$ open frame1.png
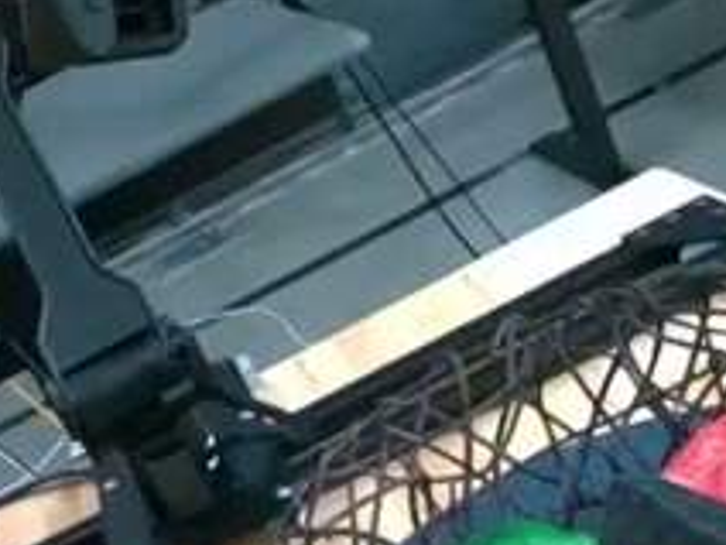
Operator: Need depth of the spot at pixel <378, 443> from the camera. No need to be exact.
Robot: Around 69 centimetres
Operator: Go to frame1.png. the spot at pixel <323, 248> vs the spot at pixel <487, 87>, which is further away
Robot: The spot at pixel <487, 87>
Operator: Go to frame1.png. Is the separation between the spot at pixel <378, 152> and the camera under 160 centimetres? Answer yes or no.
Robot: No
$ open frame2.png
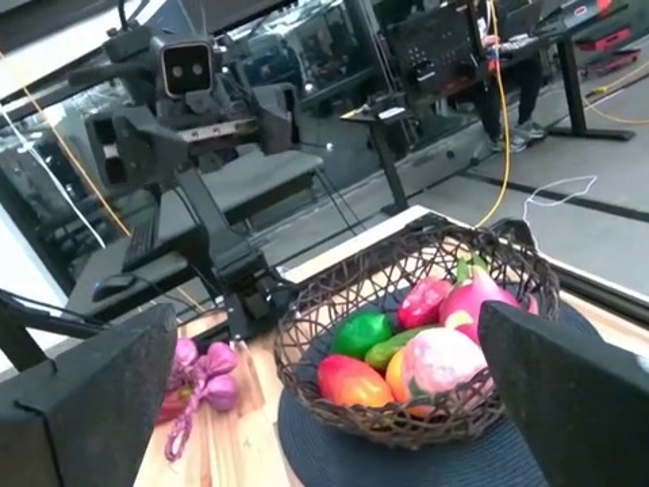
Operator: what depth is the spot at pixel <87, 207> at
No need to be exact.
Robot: Around 341 centimetres
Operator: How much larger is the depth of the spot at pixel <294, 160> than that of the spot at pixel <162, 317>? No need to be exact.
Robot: Around 113 centimetres
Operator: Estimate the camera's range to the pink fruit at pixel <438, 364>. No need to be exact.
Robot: Around 37 centimetres
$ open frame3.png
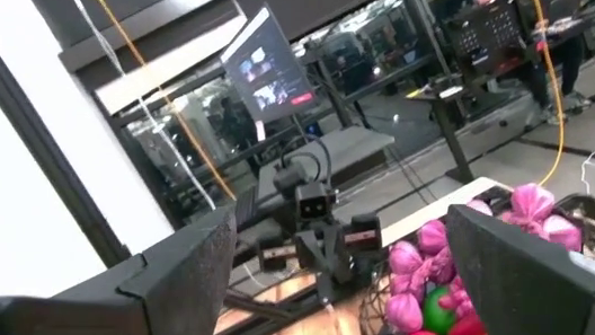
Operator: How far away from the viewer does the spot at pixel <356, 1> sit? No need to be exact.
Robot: Around 335 centimetres
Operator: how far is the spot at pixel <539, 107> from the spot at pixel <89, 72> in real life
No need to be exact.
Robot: Around 416 centimetres
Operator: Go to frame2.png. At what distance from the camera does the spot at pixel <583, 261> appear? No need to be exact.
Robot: Around 200 centimetres
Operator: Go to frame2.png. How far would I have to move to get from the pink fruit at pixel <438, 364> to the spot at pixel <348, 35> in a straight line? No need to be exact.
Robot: Around 378 centimetres
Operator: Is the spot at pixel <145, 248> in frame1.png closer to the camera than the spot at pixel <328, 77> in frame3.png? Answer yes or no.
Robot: No
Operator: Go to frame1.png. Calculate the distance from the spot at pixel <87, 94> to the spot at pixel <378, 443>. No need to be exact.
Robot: Around 74 centimetres
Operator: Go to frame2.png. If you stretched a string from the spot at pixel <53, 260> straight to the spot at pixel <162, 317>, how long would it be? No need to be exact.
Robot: Around 396 centimetres
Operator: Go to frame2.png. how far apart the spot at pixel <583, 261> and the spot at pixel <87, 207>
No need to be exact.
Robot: Around 339 centimetres
